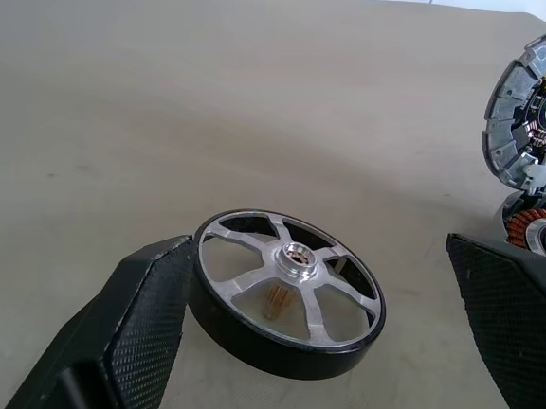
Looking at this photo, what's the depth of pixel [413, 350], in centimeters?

15.8 centimeters

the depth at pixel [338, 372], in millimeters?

127 millimeters

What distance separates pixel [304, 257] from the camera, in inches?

6.0 inches

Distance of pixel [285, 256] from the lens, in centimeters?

14.6 centimeters

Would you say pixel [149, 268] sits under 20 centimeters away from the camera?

Yes

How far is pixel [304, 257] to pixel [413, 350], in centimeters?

6.4 centimeters

